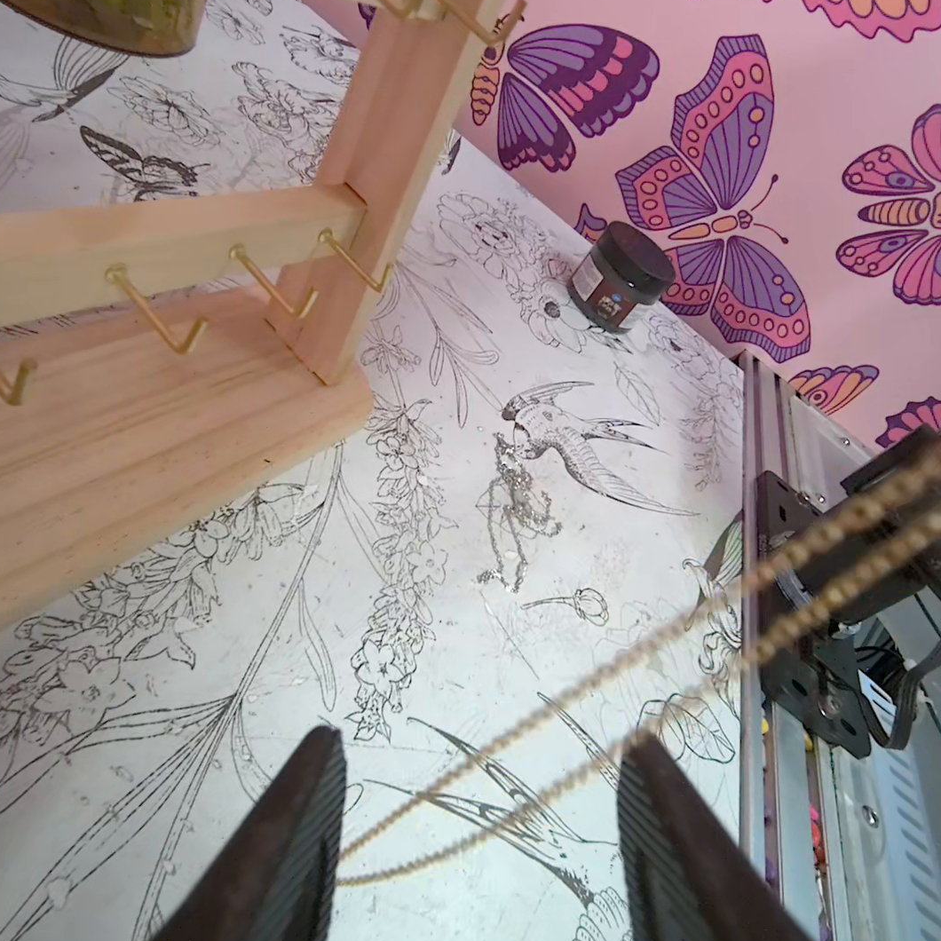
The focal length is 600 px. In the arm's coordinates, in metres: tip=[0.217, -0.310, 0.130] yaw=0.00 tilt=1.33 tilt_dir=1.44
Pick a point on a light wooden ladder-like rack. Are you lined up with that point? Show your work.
Light wooden ladder-like rack: pixel (31, 264)
Going straight down, the gripper lands at: (273, 919)
Gap right in the picture ≈ -0.113 m
Gap up in the picture ≈ 0.097 m
Picture right, in the arm's axes = (cos(yaw), sin(yaw)) = (cos(0.00), sin(0.00)) = (1.000, 0.000)
Picture up, in the arm's axes = (-sin(yaw), cos(yaw)) = (0.000, 1.000)
Move = gap right × picture right + gap up × picture up = -0.113 × (1.000, 0.000) + 0.097 × (0.000, 1.000) = (-0.113, 0.097) m
New position = tip + move = (0.217, -0.310) + (-0.113, 0.097) = (0.104, -0.213) m
Distance to move = √((-0.113)² + 0.097²) = 0.149 m
Lined up (within 0.02 m)? 0.149 ≥ 0.02, so no
